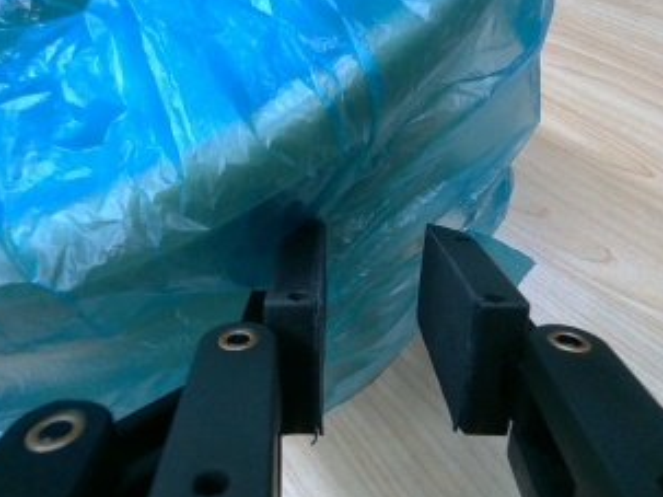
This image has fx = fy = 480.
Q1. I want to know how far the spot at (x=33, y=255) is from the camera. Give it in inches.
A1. It's about 3.0 inches away.

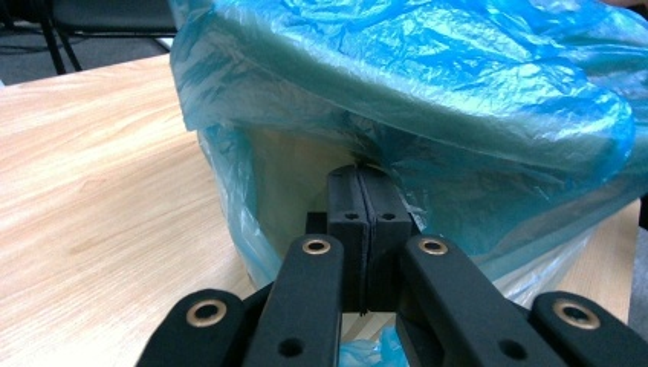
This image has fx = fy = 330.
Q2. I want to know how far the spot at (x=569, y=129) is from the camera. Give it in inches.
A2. It's about 3.4 inches away.

